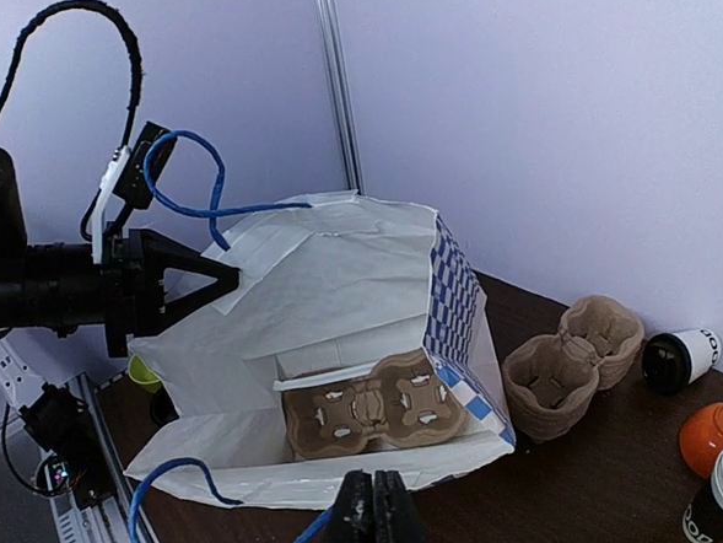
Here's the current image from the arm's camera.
the spot at pixel <204, 154> or the coffee cup at <680, 355> nearer to camera
a) the spot at pixel <204, 154>
b) the coffee cup at <680, 355>
Answer: b
The spot at pixel <533, 209>: how much farther than the spot at pixel <683, 35>?
a) 166 millimetres
b) 309 millimetres
Answer: b
Which is closer to where the photo was taken from, the spot at pixel <139, 192> or the spot at pixel <66, 441>?
a) the spot at pixel <139, 192>
b) the spot at pixel <66, 441>
Answer: a
